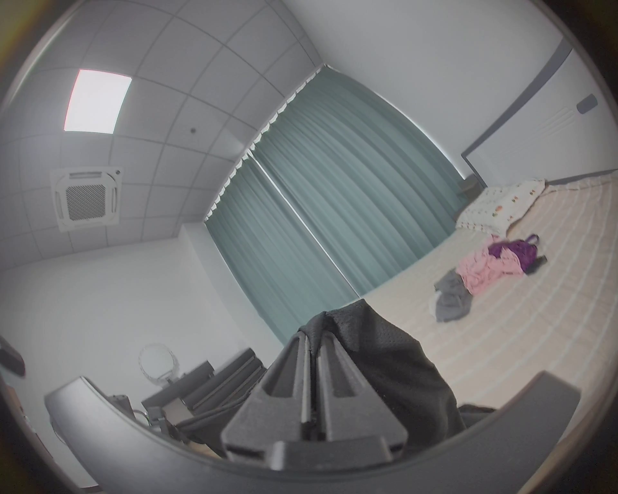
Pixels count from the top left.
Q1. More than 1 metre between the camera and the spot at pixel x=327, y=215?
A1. Yep.

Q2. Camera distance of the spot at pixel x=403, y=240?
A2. Around 1.58 metres.

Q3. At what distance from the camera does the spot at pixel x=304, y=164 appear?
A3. 1.90 metres.

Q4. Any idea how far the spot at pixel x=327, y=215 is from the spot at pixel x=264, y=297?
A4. Around 1.58 metres.

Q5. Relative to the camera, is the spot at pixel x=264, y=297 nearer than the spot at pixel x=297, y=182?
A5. Nope.

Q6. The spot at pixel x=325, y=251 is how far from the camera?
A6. Roughly 1.95 metres.

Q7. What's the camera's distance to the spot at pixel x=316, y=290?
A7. Close to 2.12 metres.

